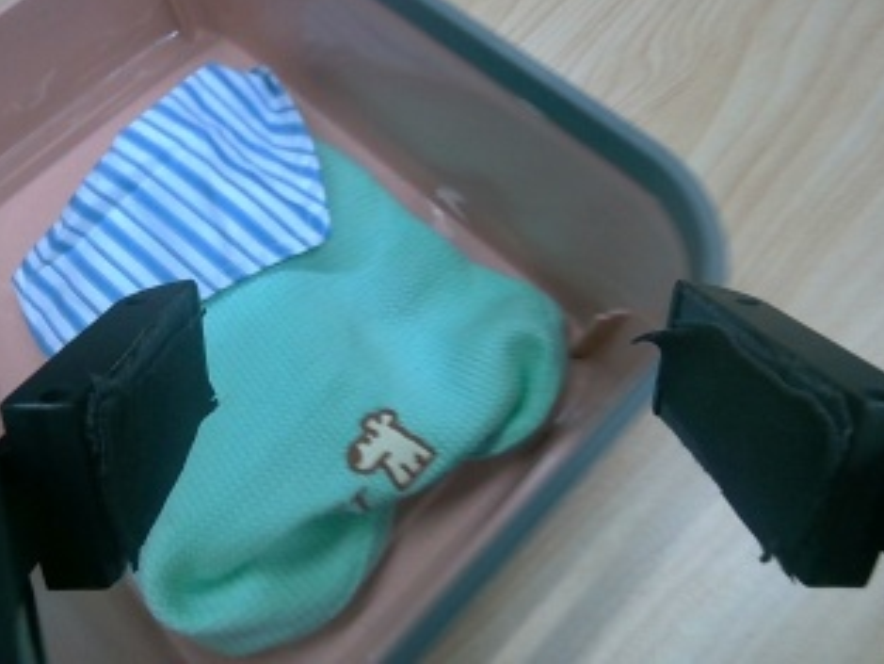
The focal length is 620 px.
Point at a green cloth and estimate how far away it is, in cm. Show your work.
Pixel: (388, 348)
Edge pixels: (183, 632), (455, 250)
Apparent size = √((455 − 183)² + (632 − 250)²) = 469 px
True size ≈ 15.0 cm
Distance from the camera = focal length × true size ÷ apparent size = 620 × 15.0 ÷ 469 = 19.8 cm
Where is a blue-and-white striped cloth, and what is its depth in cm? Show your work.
Pixel: (196, 204)
Edge pixels: (17, 271), (308, 134)
Apparent size = √((308 − 17)² + (271 − 134)²) = 322 px
True size ≈ 12.0 cm
Distance from the camera = focal length × true size ÷ apparent size = 620 × 12.0 ÷ 322 = 23.1 cm
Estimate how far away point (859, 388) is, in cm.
6.8
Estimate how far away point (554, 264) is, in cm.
21.6
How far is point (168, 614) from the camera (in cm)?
17.1
